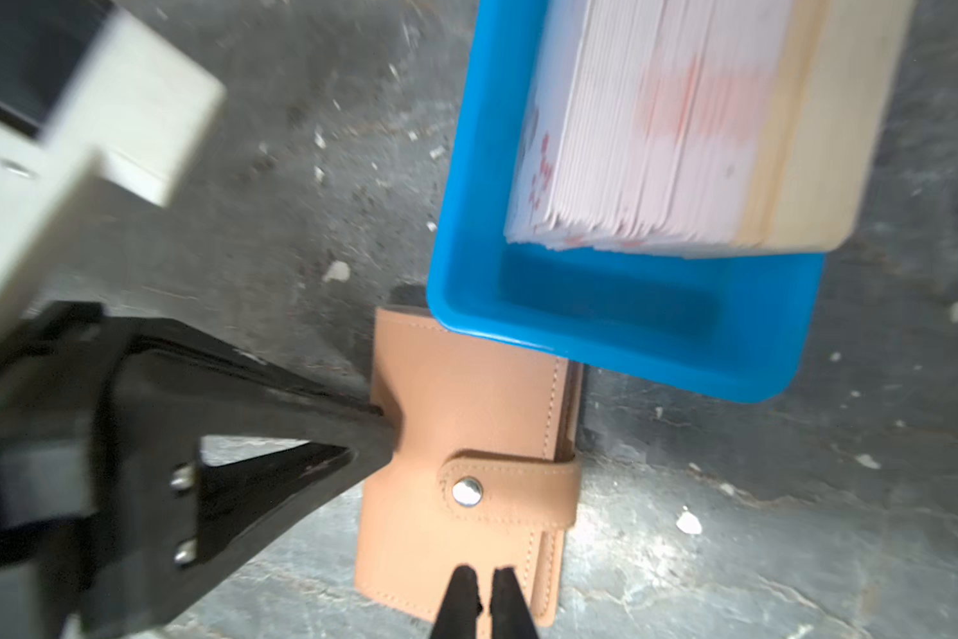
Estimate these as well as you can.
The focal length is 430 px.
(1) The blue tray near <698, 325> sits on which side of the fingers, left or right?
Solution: Right
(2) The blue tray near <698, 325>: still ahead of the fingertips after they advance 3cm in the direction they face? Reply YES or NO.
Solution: YES
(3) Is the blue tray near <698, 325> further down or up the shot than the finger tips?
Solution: Up
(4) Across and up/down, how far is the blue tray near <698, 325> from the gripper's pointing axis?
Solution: Right 6.9cm, then up 2.8cm
